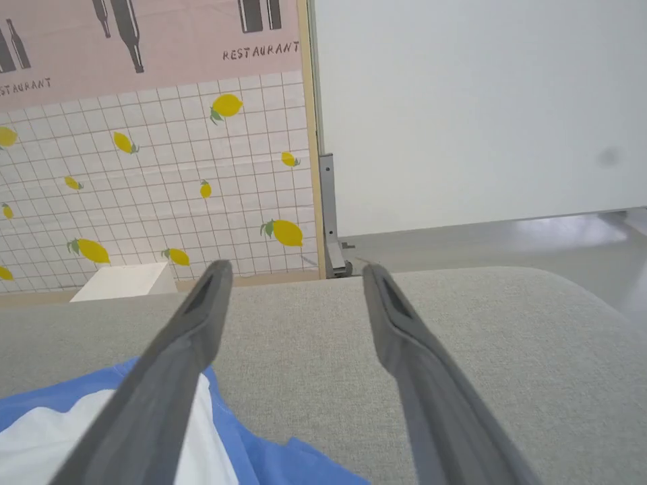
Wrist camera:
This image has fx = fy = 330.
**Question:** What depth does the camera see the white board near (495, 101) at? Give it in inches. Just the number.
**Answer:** 38

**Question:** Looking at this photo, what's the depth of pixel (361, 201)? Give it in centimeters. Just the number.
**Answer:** 107

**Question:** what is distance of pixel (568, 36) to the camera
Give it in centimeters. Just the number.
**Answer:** 89

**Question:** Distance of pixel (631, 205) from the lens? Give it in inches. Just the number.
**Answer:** 45

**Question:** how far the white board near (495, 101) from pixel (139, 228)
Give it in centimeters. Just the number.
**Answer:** 105

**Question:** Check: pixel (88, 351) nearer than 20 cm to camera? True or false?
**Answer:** false

